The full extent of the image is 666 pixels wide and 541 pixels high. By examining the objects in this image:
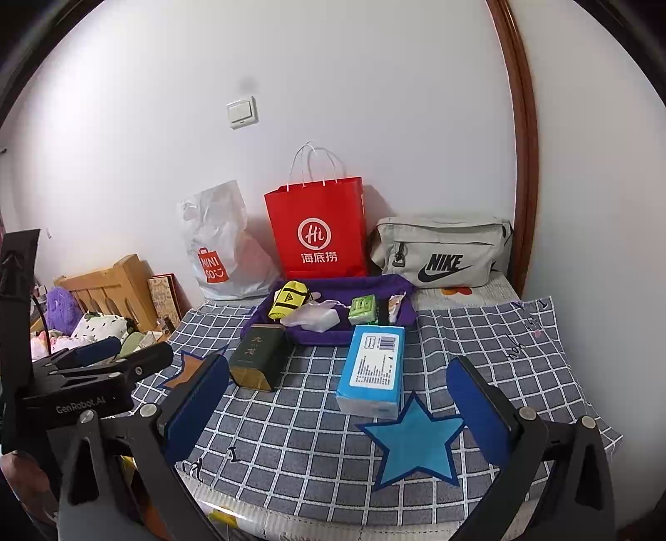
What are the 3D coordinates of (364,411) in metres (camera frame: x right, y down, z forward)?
(0.039, 0.192, 0.349)

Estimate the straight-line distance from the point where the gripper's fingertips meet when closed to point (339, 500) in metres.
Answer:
0.268

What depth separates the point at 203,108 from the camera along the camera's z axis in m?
0.579

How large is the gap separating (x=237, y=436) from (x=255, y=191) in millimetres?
650

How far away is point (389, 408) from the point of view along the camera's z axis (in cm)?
32.9

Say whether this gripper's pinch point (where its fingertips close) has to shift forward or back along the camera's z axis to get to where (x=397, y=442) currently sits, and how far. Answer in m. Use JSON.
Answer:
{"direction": "forward", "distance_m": 0.180}

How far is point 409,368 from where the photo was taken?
0.430 m

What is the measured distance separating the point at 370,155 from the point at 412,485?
717 mm

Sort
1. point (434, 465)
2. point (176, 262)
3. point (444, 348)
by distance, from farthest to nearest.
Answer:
1. point (176, 262)
2. point (444, 348)
3. point (434, 465)

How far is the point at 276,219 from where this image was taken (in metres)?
0.629

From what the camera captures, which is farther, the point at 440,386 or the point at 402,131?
the point at 402,131

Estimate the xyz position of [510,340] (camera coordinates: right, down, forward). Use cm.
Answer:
(35.1, 11.7, 43.1)

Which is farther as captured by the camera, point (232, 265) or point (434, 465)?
point (232, 265)

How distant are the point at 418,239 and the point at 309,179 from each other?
343 millimetres

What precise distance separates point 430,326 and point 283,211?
1.440 ft

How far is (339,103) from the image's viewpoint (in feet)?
1.843

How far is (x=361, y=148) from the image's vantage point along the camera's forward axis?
0.620 metres

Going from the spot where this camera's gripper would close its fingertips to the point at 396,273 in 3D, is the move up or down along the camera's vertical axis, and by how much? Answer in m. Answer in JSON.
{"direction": "up", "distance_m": 0.062}

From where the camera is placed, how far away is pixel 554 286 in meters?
0.512

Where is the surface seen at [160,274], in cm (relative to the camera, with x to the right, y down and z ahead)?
(-77.3, -4.0, 91.7)

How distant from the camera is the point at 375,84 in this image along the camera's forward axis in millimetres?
523

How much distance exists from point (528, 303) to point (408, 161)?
485mm

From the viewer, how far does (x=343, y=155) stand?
25.05 inches

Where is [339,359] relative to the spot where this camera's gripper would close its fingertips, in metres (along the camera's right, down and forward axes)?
(0.001, 0.108, 0.342)

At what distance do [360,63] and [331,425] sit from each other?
32.14 inches

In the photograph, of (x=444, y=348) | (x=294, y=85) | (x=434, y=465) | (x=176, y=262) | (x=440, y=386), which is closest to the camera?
(x=434, y=465)

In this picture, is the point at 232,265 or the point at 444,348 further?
the point at 232,265
